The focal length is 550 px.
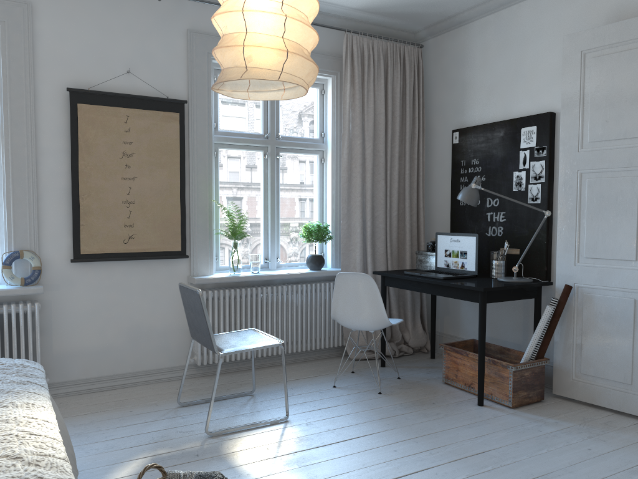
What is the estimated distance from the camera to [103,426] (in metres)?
3.13

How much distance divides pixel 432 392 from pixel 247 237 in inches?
72.8

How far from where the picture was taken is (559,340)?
362cm

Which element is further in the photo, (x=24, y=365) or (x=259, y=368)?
(x=259, y=368)

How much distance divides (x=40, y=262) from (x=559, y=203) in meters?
3.38

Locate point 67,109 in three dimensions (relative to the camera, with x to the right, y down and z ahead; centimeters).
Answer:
(-165, -92, 362)

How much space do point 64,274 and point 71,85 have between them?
4.08 feet

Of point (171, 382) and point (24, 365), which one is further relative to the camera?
point (171, 382)

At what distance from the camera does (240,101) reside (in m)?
4.34

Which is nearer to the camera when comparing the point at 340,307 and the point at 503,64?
the point at 340,307

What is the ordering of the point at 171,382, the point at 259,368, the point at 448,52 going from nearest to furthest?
1. the point at 171,382
2. the point at 259,368
3. the point at 448,52

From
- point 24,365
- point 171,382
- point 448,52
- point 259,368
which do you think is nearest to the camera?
point 24,365

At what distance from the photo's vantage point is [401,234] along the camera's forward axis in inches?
189

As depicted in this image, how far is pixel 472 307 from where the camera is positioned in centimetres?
452

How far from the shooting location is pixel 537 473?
258 centimetres

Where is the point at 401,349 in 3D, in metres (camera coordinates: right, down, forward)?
(0.71, 0.86, 4.75)

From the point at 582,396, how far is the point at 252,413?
2.09 m

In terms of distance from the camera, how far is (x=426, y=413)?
3.37m

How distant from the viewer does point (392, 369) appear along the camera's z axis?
4.32 meters

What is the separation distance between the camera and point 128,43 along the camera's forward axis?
3786 mm

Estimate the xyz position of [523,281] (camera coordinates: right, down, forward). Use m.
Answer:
(1.36, 0.21, 3.67)

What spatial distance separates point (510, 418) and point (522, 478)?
782 millimetres

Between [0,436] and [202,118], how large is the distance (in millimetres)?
2946
